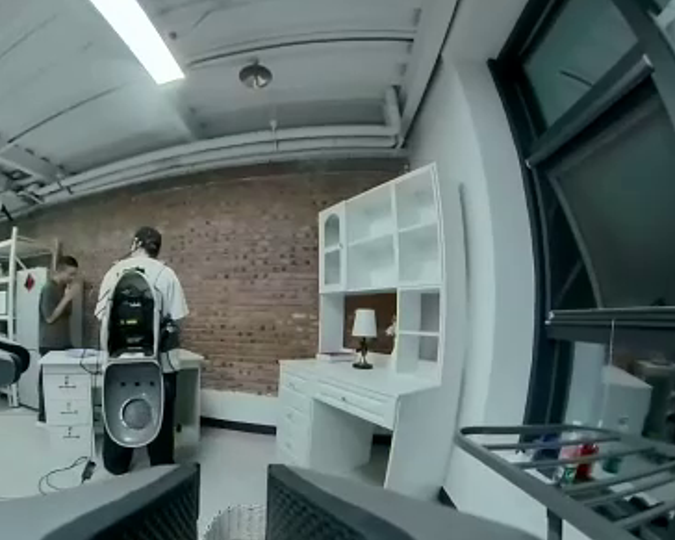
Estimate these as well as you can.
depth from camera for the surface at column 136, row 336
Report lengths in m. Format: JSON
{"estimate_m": 1.170}

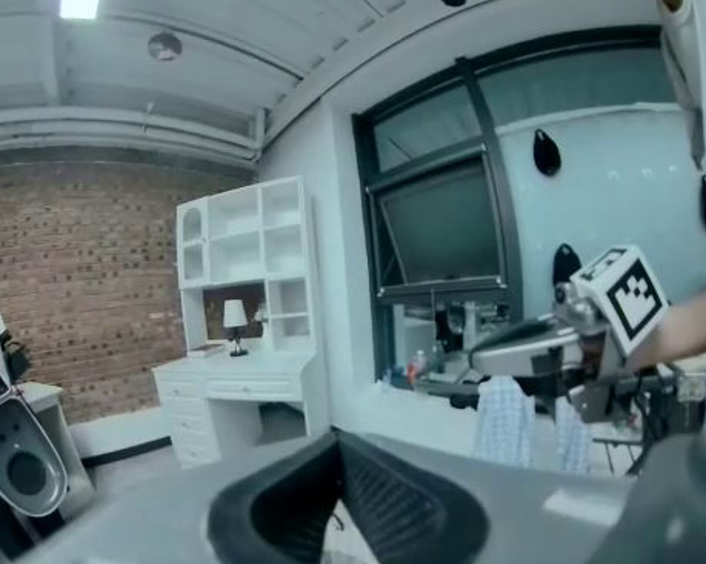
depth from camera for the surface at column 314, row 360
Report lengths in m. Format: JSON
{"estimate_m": 1.306}

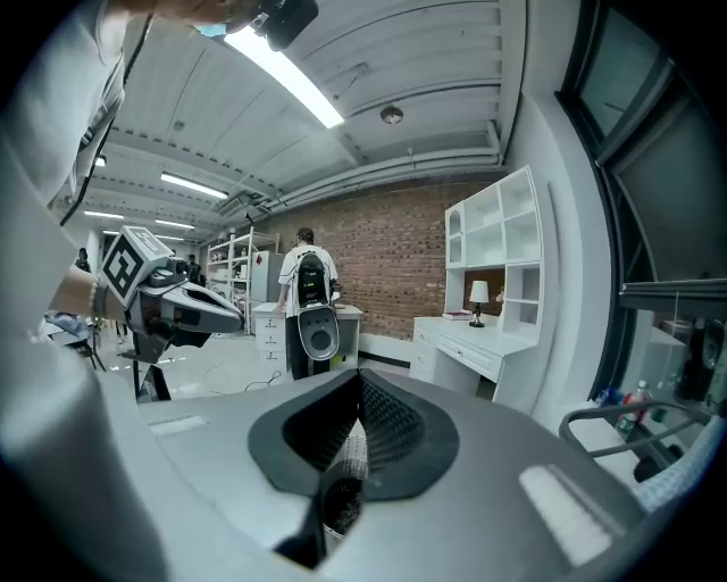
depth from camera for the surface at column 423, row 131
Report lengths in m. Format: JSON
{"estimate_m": 1.538}

